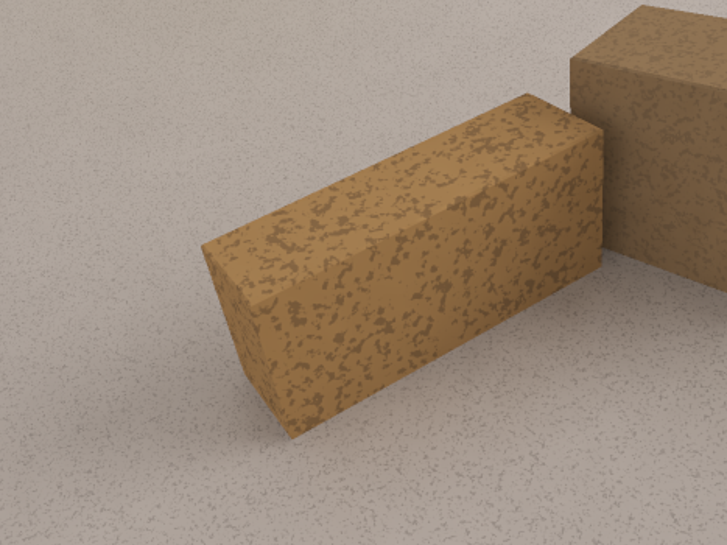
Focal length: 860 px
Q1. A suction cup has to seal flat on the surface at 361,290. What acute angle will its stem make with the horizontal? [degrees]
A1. 0

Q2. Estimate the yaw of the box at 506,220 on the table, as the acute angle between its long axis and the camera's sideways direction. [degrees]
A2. 31

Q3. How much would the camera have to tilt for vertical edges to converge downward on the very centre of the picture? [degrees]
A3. 51

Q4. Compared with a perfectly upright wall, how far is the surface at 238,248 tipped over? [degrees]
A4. 90

